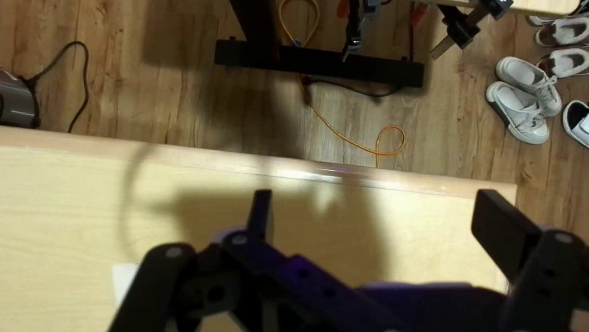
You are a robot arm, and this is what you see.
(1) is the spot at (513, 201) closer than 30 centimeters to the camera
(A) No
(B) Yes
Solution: (A) No
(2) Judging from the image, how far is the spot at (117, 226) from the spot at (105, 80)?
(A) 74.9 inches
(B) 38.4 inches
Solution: (B) 38.4 inches
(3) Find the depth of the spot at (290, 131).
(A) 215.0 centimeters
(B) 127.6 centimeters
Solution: (B) 127.6 centimeters
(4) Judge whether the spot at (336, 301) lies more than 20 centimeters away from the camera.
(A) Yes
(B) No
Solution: (B) No
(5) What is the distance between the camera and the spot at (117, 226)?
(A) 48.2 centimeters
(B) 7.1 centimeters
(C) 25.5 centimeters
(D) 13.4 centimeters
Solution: (A) 48.2 centimeters
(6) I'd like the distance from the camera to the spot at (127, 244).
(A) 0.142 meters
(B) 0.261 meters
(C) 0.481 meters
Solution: (C) 0.481 meters
